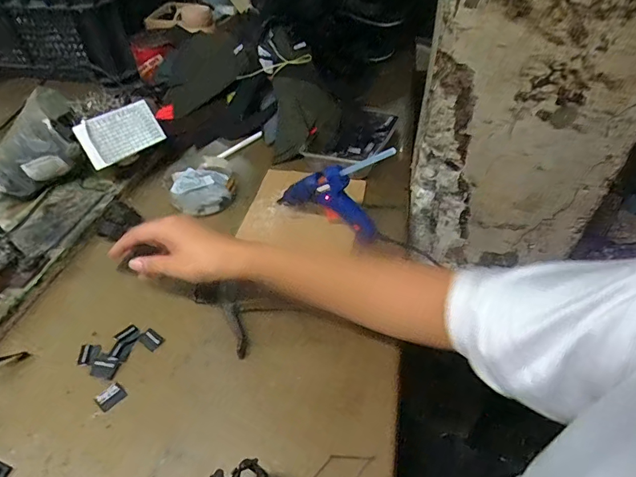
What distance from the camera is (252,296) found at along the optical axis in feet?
1.618

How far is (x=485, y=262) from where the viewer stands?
58.5 cm

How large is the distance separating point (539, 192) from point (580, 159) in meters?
0.055

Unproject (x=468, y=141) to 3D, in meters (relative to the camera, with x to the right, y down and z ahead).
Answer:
(0.164, -0.106, 0.471)

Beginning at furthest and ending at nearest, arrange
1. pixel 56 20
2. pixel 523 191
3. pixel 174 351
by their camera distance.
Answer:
pixel 56 20 > pixel 523 191 > pixel 174 351

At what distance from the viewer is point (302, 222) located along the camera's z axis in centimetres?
58.9

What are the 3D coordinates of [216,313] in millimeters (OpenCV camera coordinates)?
(-115, 85, 488)

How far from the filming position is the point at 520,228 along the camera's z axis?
1.758 feet

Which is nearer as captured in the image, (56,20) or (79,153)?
(79,153)

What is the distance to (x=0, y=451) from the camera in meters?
0.382

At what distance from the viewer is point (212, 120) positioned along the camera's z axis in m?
0.842

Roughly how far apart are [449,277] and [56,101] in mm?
566

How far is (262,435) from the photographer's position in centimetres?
39.1

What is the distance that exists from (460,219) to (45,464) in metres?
0.504

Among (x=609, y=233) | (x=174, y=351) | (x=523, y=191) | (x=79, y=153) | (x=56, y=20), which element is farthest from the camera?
(x=56, y=20)

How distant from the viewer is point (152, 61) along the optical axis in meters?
0.889

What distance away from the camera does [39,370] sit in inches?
17.18

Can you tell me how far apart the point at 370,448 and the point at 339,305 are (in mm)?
128

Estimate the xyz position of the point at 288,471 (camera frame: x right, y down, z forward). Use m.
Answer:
(-0.025, 0.198, 0.367)

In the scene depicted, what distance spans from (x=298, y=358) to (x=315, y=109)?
40.8 centimetres

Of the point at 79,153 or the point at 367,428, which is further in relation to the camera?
the point at 79,153

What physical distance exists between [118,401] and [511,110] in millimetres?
482
